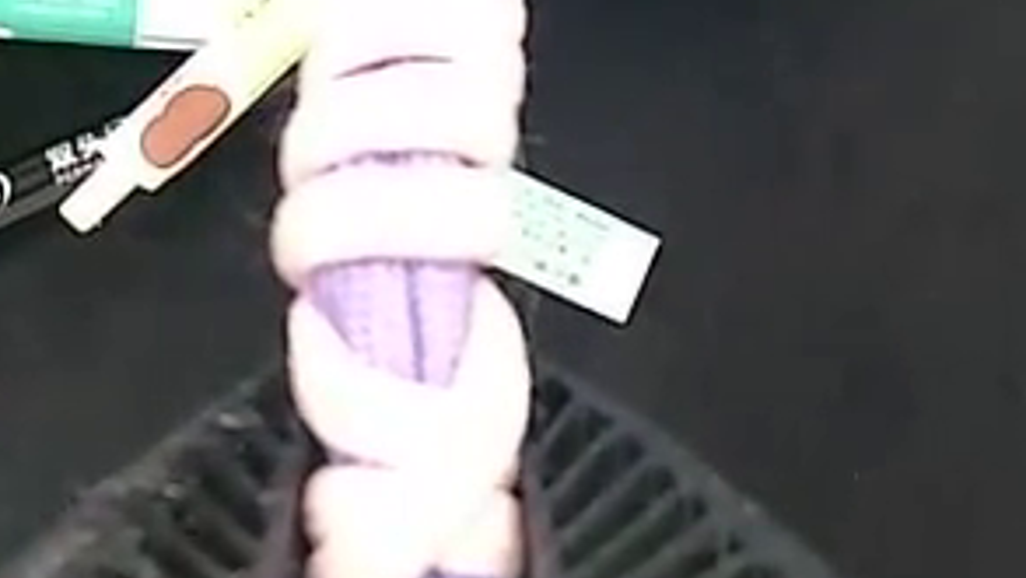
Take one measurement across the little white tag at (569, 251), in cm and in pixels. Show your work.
True span ~ 1.7 cm
Endpoints: (550, 291), (594, 203)
Apparent span = sqrt((594 - 550)**2 + (291 - 203)**2) = 98 px
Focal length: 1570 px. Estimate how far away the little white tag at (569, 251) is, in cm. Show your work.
Distance = focal length * true span / apparent span = 1570 * 1.7 / 98 = 27.2 cm
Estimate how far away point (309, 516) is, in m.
0.110
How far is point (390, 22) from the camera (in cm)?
11.9
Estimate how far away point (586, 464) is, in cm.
11.2
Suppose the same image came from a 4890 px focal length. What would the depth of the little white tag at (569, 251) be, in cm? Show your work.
Distance = focal length * true span / apparent span = 4890 * 1.7 / 98 = 84.8 cm
